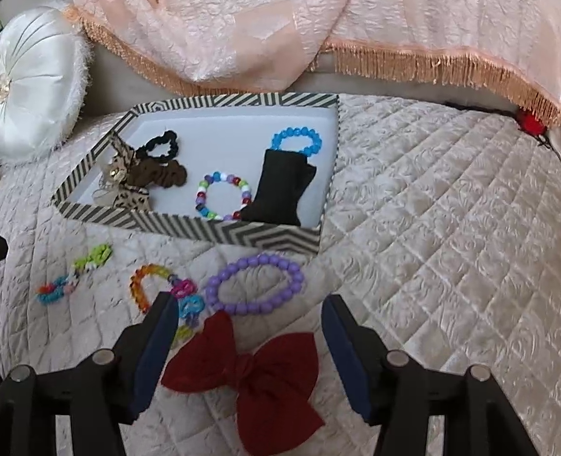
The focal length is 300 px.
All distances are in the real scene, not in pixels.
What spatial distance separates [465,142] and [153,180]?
390mm

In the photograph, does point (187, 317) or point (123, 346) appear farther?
point (187, 317)

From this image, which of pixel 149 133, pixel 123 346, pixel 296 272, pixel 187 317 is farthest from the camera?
pixel 149 133

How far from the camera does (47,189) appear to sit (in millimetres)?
378

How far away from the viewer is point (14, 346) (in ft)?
0.645

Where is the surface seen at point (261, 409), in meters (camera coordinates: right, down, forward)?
(-0.008, 0.104, 0.147)

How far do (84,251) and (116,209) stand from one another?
7.4cm

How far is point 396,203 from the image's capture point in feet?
0.900

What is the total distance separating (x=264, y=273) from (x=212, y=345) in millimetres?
78

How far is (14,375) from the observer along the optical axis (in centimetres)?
5.1

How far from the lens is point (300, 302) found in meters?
0.222

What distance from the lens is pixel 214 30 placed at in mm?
389

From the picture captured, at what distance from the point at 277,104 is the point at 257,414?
36.2cm

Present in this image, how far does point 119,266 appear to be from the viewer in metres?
0.260

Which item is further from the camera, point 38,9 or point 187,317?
point 38,9

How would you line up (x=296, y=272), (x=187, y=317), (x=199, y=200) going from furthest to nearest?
(x=199, y=200) → (x=296, y=272) → (x=187, y=317)

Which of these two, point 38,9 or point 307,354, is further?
point 38,9

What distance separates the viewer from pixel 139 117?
432 millimetres

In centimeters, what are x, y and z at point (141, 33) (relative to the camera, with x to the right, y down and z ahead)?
(-23.3, -34.3, 39.9)

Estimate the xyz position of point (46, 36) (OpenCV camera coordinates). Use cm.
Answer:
(-43.5, -37.1, 34.5)

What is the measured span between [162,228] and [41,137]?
1.370ft

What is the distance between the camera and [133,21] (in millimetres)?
389

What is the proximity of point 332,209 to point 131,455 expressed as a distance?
269mm
